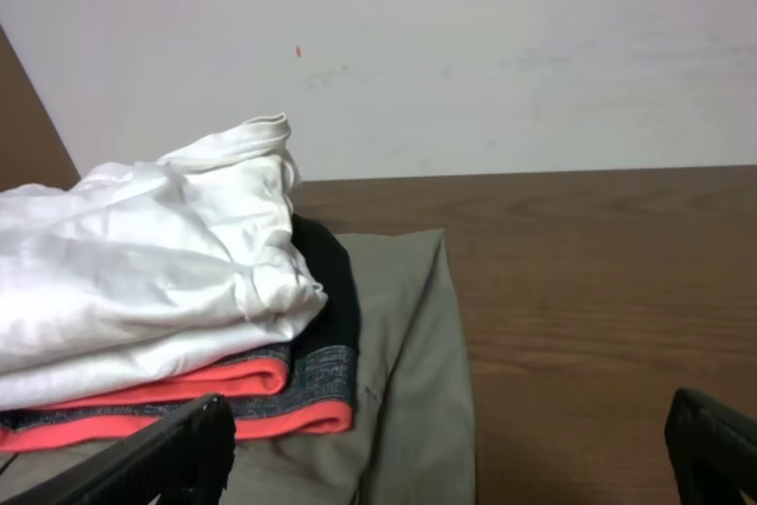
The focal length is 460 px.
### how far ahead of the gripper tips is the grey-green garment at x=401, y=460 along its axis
Around 10.8 centimeters.

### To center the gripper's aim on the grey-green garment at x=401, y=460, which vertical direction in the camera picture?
Down.

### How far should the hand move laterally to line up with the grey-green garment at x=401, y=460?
Left: 2.2 centimeters.

